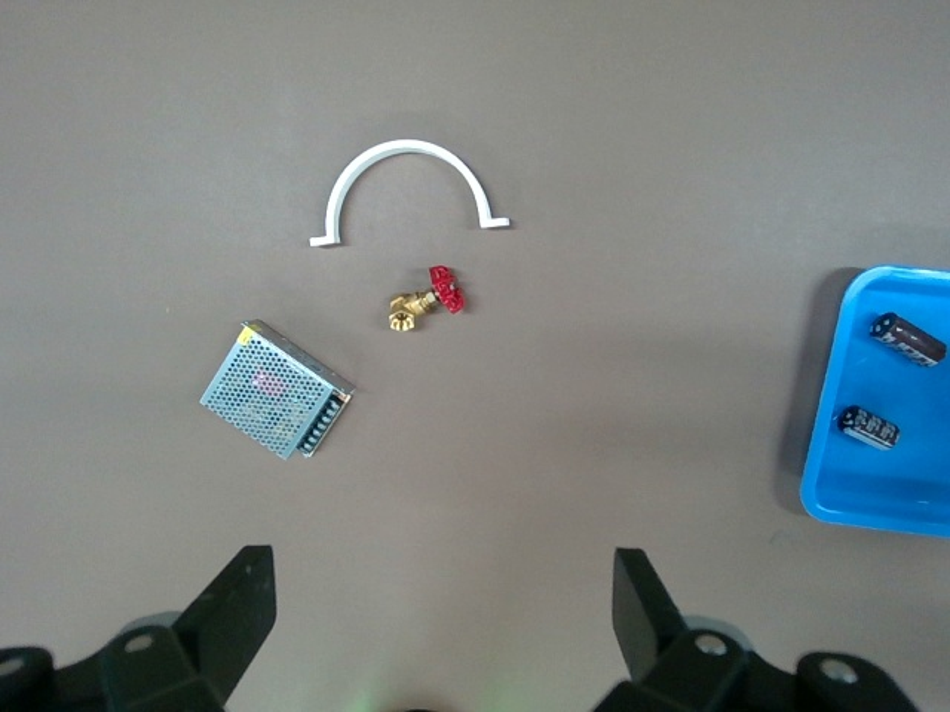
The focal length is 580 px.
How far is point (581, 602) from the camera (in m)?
0.655
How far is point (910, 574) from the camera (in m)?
0.627
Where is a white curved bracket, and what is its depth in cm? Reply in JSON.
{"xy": [371, 156], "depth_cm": 56.1}
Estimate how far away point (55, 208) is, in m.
0.606
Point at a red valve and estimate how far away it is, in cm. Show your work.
Position in the image: (450, 295)
Edges: (436, 266), (457, 311)
Size in the image = √((457 - 436)² + (311 - 266)²) = 50 px
True size ≈ 4.8 cm
Distance from the camera = focal length × true size / size in the image = 580 × 4.8 / 50 = 55.7 cm
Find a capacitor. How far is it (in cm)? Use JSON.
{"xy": [858, 423], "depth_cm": 56.7}
